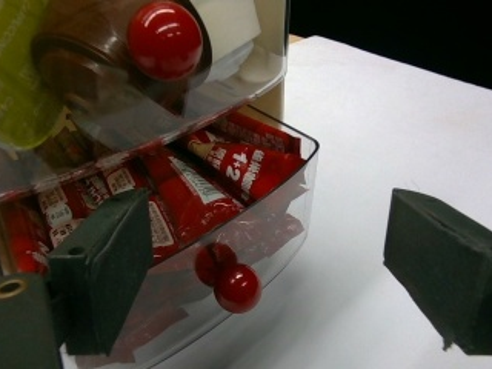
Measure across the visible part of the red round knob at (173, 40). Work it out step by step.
Real size ≈ 1.7 cm
Endpoints: (128, 40), (202, 40)
Apparent size = 202 − 128 = 74 px
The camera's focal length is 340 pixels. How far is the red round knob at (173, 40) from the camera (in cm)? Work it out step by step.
Depth = focal length × real size / apparent size = 340 × 1.7 / 74 = 7.8 cm
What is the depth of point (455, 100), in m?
0.33
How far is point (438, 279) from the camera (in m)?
0.07
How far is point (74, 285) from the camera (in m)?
0.06
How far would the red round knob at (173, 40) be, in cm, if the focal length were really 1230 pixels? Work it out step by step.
Depth = focal length × real size / apparent size = 1230 × 1.7 / 74 = 28.3 cm
